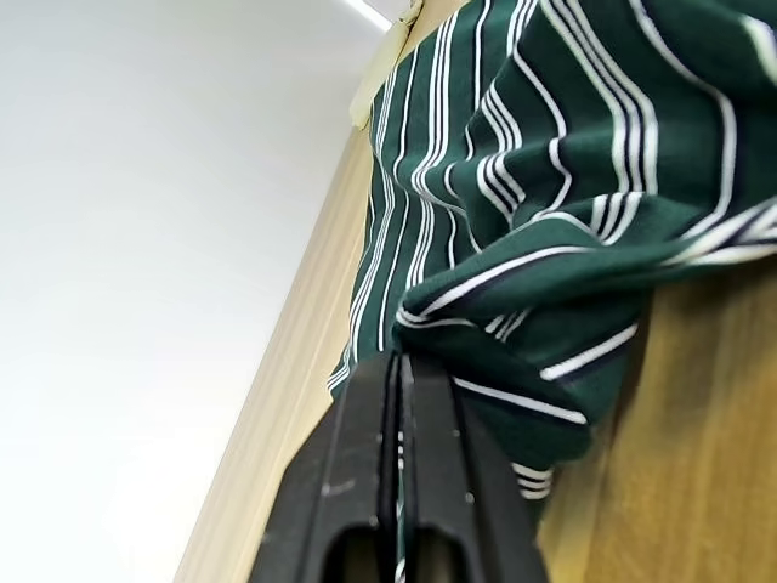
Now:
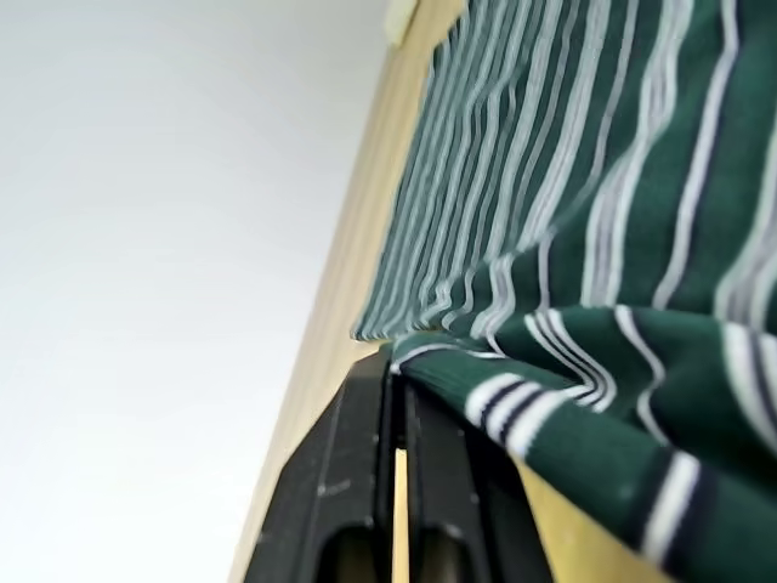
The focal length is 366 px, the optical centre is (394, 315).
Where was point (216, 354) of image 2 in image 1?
[120, 396]
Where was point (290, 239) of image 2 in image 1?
[215, 277]
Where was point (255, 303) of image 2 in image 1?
[170, 341]
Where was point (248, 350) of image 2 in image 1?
[157, 392]
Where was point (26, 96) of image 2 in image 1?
out of view
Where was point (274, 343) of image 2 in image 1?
[189, 384]
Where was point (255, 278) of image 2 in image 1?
[172, 315]
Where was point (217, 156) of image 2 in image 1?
[141, 189]
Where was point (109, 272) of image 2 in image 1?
[3, 304]
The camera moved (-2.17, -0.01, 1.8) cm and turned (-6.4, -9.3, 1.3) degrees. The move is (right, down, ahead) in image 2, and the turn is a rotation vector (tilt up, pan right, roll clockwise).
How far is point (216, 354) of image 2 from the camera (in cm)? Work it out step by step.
Same point in image 1: (120, 396)
Lens distortion: small
With the camera's turn undone = (120, 396) rotated by (6.4, 9.3, -1.3) degrees = (208, 353)
Disparity in x = 208 - 216 = -8 px, too small to triangulate
Depth: about 59.3 cm
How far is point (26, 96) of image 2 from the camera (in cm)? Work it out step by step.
Same point in image 1: out of view, so can't triangulate
Depth: about 48.5 cm
